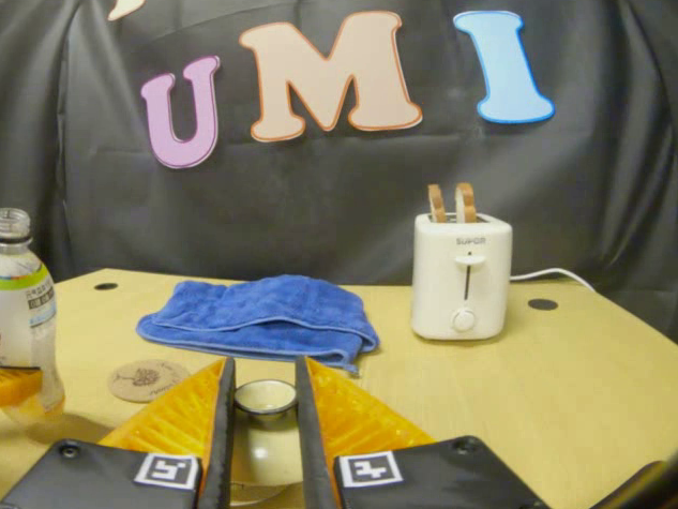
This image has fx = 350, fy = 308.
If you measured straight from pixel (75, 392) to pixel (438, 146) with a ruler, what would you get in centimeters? 74.0 cm
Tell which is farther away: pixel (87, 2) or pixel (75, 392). pixel (87, 2)
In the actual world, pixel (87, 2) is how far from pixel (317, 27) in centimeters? 102.5 cm
